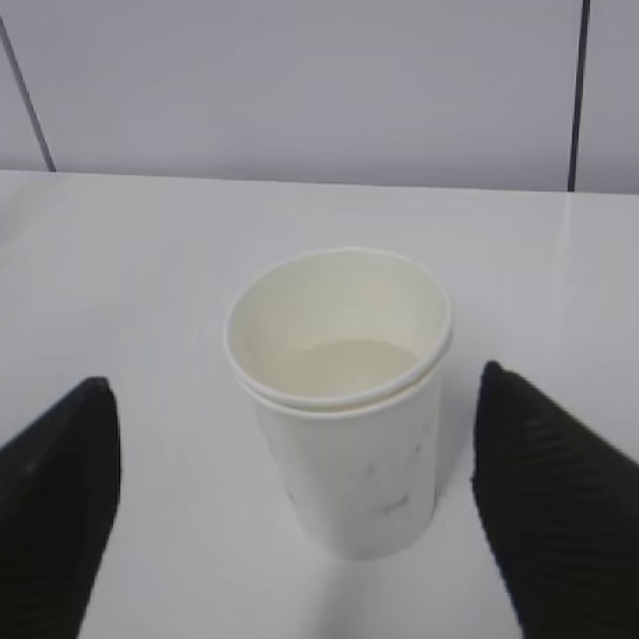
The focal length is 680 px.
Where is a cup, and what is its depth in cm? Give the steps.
Pixel: (337, 337)
Endpoints: (317, 539), (346, 247)
Size in the image = sqrt((346 - 317)**2 + (539 - 247)**2) = 293 px
Physical size ~ 10.4 cm
Distance from the camera = focal length * physical size / size in the image = 680 * 10.4 / 293 = 24.1 cm
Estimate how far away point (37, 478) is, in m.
0.085
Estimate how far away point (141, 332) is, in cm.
37.2
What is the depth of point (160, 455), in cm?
29.7
